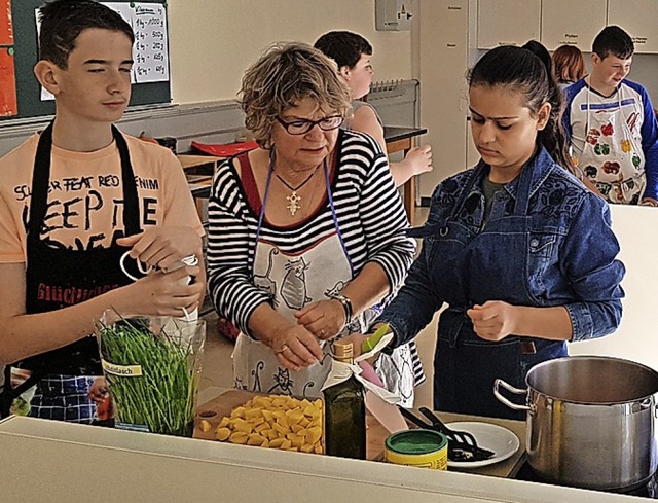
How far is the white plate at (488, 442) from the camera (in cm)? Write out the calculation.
Edges: (446, 425), (520, 445)
Actual size: about 12.9 cm
Size in the image = sqrt((520 - 446)^2 + (445 - 425)^2) = 77 px
Focal length: about 930 px
Distance from the camera = focal length * actual size / size in the image = 930 * 12.9 / 77 = 155.8 cm
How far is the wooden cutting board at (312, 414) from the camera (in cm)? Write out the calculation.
Edges: (196, 409), (389, 434)
Actual size: about 36.0 cm
Size in the image = sqrt((389 - 196)^2 + (434 - 409)^2) = 195 px
Distance from the camera = focal length * actual size / size in the image = 930 * 36.0 / 195 = 171.7 cm
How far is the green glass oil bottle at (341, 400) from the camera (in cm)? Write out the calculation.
Edges: (343, 341), (345, 458)
Actual size: about 18.1 cm
Size in the image = sqrt((345 - 343)^2 + (458 - 341)^2) = 117 px
Distance from the camera = focal length * actual size / size in the image = 930 * 18.1 / 117 = 143.9 cm
